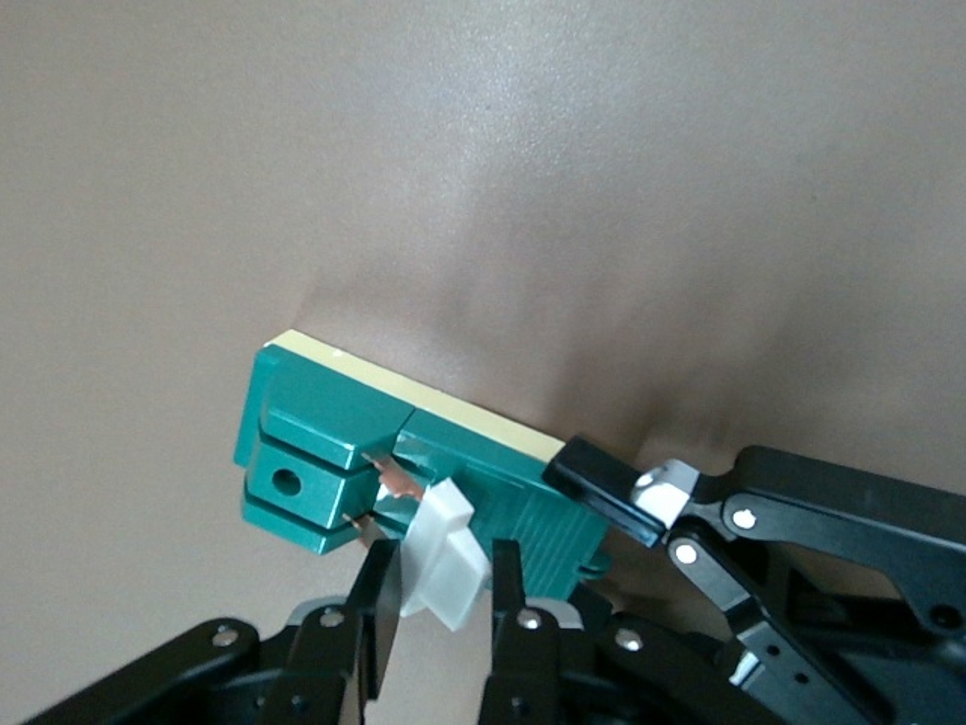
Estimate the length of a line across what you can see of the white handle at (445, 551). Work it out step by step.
Physical span ≈ 4.0 cm
Endpoints: (444, 624), (447, 477)
Span in pixels = √((447 - 444)² + (624 - 477)²) = 147 px
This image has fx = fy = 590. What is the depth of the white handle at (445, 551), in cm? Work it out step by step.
Distance = focal length · physical span / span in pixels = 590 · 4.0 / 147 = 16.1 cm
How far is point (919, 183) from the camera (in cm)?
15.8
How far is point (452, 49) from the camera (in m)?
0.17
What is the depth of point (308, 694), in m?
0.09
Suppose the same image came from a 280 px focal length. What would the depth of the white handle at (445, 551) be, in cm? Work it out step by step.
Distance = focal length · physical span / span in pixels = 280 · 4.0 / 147 = 7.6 cm
